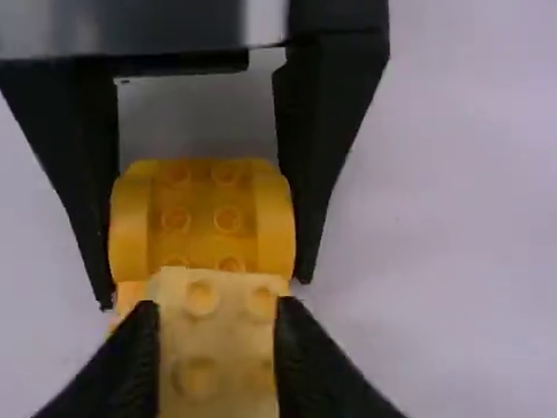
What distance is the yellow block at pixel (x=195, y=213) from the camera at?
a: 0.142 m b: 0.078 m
a

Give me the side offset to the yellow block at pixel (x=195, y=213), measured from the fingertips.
left 0.008 m

